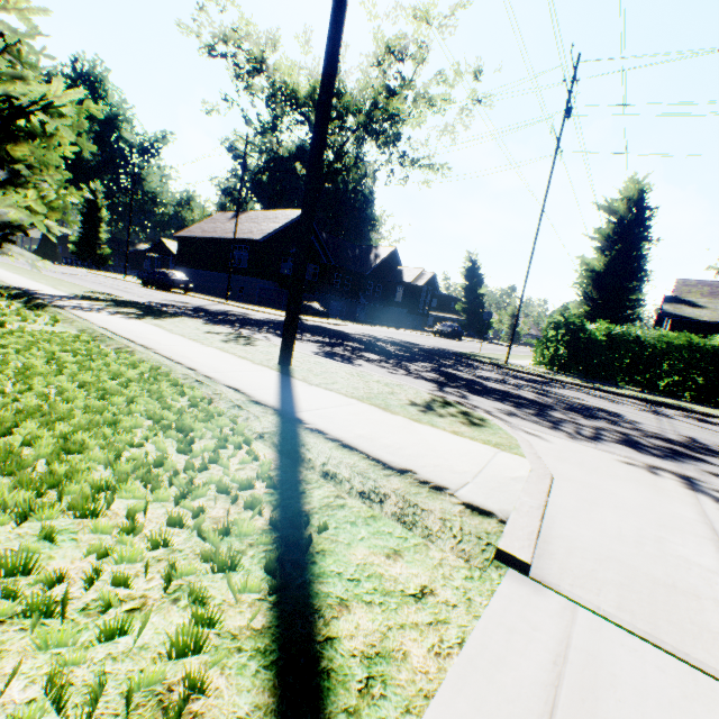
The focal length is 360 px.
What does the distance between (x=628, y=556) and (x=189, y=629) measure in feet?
7.96

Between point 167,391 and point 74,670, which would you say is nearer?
point 74,670

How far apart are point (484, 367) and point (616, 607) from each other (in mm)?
11669

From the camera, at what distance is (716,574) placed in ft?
7.00

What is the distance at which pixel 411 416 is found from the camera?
4195 millimetres

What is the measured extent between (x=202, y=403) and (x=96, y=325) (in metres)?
4.54

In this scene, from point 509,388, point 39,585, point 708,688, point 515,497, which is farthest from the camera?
point 509,388

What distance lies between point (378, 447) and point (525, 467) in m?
1.33

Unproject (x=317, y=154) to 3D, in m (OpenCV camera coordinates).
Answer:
(-0.64, -3.09, 5.43)

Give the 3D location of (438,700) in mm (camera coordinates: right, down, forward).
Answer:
(258, 1111, 1172)

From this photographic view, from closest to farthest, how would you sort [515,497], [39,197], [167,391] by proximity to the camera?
[515,497]
[167,391]
[39,197]

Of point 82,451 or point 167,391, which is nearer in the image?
point 82,451

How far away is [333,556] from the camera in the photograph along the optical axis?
1.76 metres

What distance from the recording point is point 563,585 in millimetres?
1842

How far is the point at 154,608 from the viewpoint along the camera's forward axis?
4.32 ft

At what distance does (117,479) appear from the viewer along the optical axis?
1994mm

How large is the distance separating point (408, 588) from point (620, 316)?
22427mm

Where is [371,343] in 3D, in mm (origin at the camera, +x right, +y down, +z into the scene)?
(472, -652, 14383)

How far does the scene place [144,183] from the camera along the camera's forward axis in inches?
3095

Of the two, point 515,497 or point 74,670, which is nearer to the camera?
point 74,670

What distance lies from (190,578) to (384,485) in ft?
4.12

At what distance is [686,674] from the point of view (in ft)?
4.74

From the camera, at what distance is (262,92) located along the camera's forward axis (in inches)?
1131
